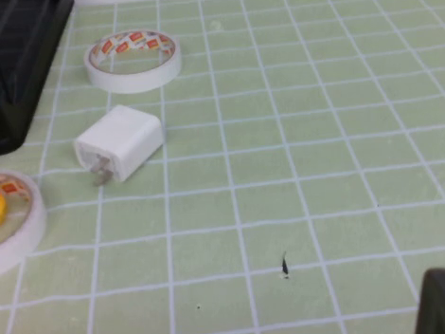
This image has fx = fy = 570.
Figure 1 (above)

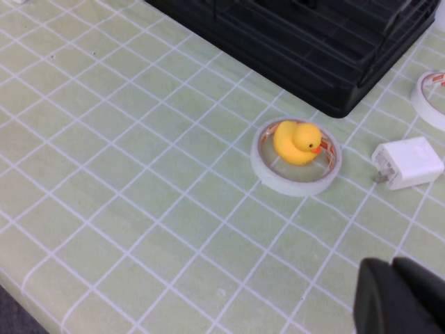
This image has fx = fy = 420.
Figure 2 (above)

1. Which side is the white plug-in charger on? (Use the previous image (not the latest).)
left
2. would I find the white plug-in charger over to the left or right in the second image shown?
right
